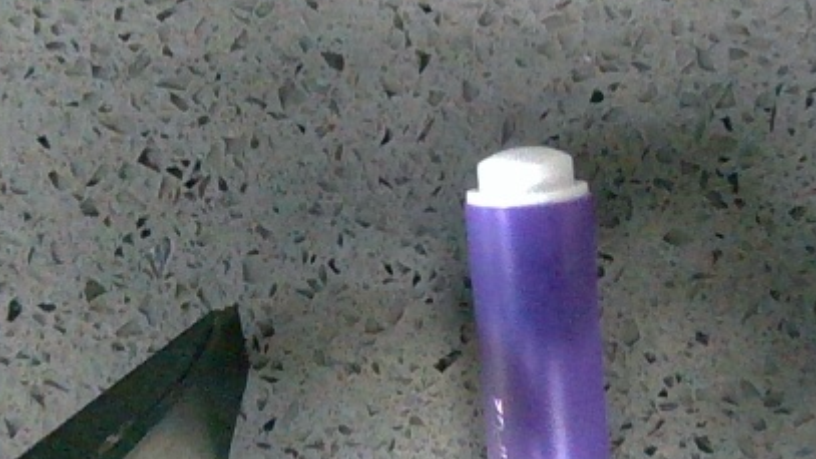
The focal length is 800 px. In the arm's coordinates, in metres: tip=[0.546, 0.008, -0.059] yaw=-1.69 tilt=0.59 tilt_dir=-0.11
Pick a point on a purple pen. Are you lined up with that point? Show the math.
Purple pen: at (530, 213)
Spot straight below the gripper: (553, 342)
Offset right in the image ≈ -0.004 m
Offset up in the image ≈ 0.017 m
Image right, in the arm's axes = (cos(yaw), sin(yaw)) = (cos(-1.69), sin(-1.69)) = (-0.119, -0.993)
Image up, in the arm's axes = (-sin(yaw), cos(yaw)) = (0.993, -0.119)
Move = offset right * image right + offset up * image up = -0.004 * (-0.119, -0.993) + 0.017 * (0.993, -0.119) = (0.017, 0.002) m
Goal = tip + move = (0.546, 0.008) + (0.017, 0.002) = (0.563, 0.010) m
Length of the move = sqrt(0.017^2 + 0.002^2) = 0.017 m
Lined up (within 0.02 m)? 0.017 < 0.02, so yes
